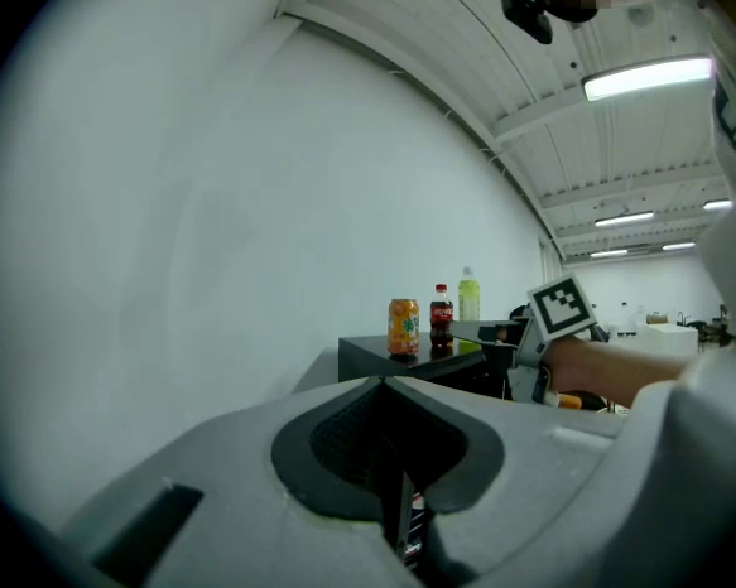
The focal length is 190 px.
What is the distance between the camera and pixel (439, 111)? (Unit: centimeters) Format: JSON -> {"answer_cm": 112}
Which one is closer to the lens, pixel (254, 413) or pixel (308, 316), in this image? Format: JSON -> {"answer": "pixel (254, 413)"}
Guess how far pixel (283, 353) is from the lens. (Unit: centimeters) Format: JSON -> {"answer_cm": 56}
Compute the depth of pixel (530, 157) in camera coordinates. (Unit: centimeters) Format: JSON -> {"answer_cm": 151}
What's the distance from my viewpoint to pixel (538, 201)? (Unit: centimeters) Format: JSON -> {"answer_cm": 213}
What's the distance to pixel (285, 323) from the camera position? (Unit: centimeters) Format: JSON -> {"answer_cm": 57}
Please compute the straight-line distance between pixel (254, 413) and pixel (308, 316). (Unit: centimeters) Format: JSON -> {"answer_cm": 56}
